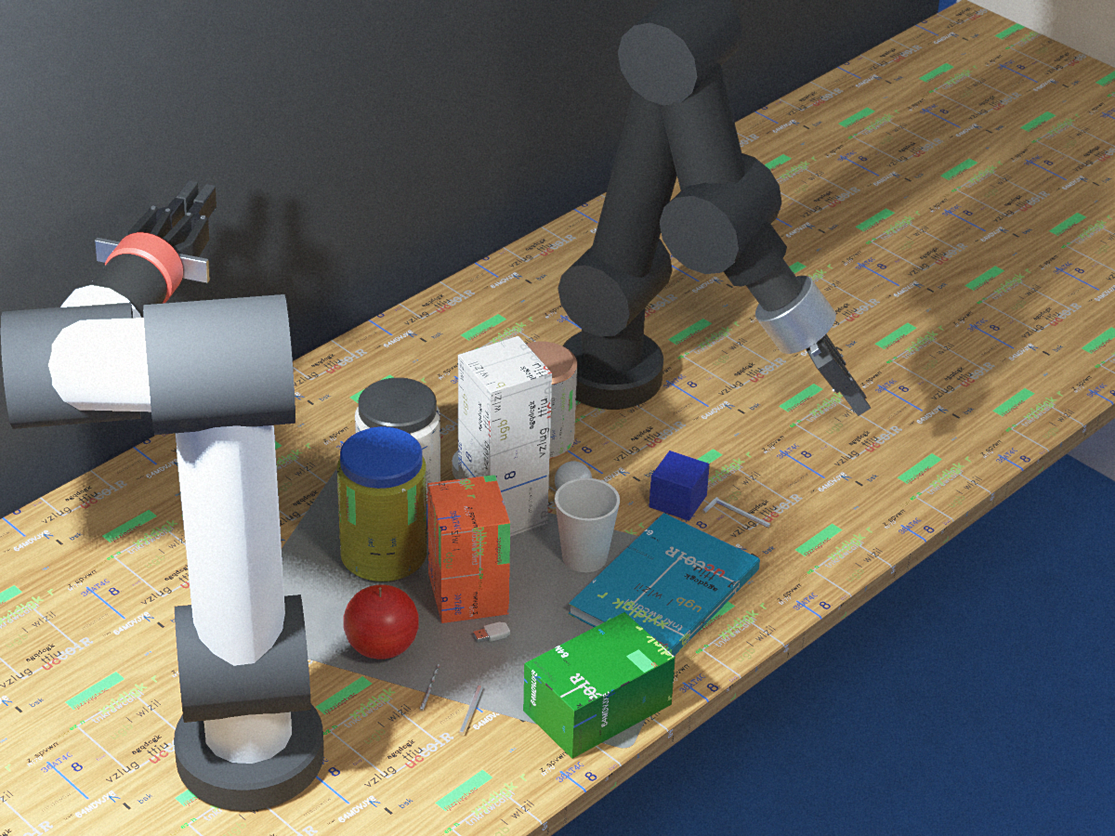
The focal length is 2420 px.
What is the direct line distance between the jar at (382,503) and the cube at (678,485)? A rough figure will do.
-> 1 ft
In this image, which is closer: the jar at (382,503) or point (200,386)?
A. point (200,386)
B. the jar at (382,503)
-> A. point (200,386)
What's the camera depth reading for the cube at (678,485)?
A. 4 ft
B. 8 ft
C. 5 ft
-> B. 8 ft
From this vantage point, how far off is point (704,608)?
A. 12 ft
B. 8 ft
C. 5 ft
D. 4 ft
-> B. 8 ft
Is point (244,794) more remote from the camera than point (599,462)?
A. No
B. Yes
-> A. No
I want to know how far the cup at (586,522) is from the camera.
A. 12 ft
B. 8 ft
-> B. 8 ft
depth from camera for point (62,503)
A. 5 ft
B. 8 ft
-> B. 8 ft
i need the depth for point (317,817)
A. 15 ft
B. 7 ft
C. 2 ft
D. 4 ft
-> B. 7 ft
